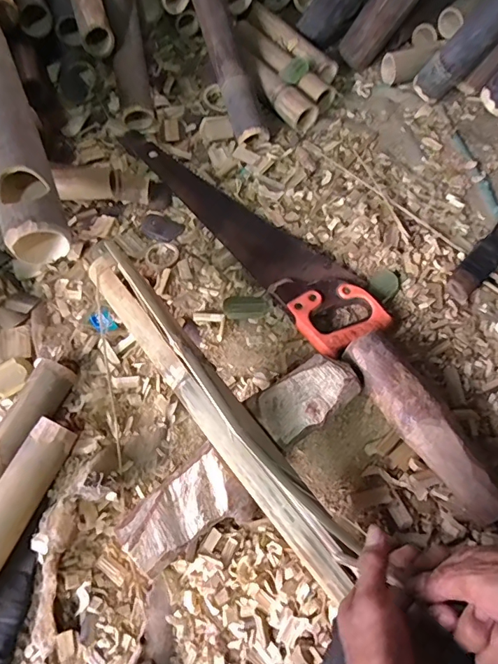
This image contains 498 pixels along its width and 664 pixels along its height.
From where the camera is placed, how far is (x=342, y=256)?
0.70m

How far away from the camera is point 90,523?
514 millimetres

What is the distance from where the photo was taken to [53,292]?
2.175ft

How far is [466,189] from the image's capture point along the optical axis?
75.0 cm

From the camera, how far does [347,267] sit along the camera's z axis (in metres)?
0.69

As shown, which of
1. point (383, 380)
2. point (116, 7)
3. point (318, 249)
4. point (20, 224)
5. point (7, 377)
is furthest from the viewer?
point (116, 7)

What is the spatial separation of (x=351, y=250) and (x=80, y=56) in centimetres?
64.6

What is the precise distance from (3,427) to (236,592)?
333 millimetres

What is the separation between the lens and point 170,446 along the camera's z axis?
1.884 ft

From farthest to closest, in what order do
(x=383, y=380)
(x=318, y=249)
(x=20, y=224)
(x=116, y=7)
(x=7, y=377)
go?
1. (x=116, y=7)
2. (x=318, y=249)
3. (x=7, y=377)
4. (x=383, y=380)
5. (x=20, y=224)

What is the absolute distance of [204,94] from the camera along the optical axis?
85.5cm

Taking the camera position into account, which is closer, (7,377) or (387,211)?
(7,377)

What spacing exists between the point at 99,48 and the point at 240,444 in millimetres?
722

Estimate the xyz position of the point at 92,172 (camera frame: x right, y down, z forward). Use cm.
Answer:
(-22.9, -23.4, 65.3)

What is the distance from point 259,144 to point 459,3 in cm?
45.4

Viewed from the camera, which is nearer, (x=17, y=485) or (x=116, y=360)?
(x=17, y=485)

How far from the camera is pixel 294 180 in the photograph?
0.76m

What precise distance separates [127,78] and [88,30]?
8.9 centimetres

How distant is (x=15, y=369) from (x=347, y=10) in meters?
0.83

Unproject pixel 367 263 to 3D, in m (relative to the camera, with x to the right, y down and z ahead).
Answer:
(0.183, -0.106, 0.689)

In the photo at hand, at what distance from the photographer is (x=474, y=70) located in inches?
31.51

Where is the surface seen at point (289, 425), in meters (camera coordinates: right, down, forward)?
(0.048, 0.112, 0.535)
